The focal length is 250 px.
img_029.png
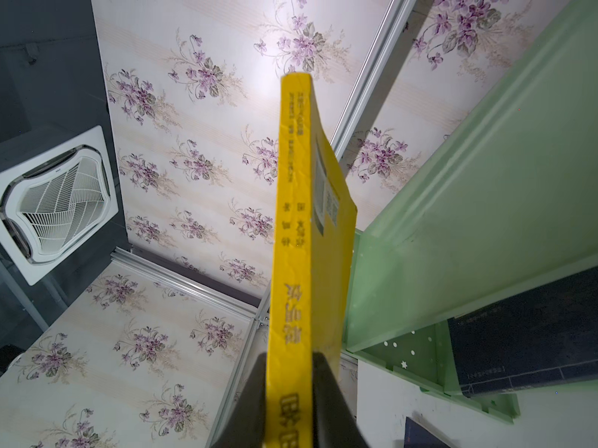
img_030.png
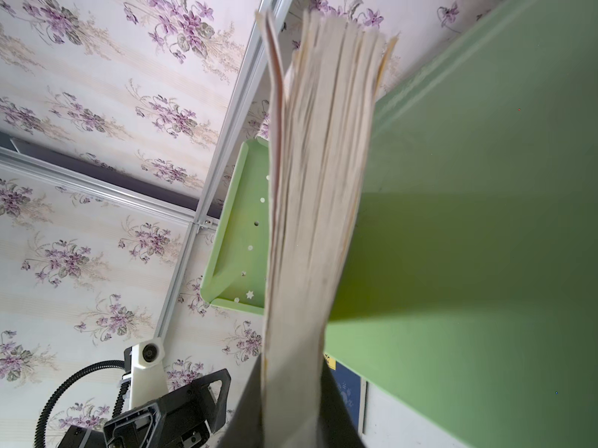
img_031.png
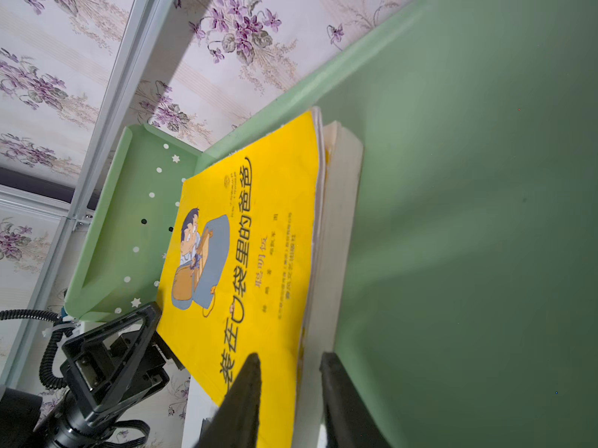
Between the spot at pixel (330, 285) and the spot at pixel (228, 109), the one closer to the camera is the spot at pixel (330, 285).
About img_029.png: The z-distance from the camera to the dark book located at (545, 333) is 261 millimetres.
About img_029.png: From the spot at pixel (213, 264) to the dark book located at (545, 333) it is 858 millimetres.
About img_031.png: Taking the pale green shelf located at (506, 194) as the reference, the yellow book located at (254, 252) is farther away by 56 millimetres.
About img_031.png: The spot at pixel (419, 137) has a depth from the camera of 110 millimetres.
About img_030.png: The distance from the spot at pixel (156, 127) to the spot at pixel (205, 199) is 197 millimetres.
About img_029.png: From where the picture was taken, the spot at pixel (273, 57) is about 473 millimetres away.
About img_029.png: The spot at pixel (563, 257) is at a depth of 140 millimetres.
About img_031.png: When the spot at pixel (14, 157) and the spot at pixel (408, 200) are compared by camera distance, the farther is the spot at pixel (14, 157).
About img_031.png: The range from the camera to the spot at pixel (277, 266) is 121 millimetres.
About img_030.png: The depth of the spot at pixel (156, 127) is 576 millimetres.
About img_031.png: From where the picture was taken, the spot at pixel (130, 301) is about 256 millimetres away.
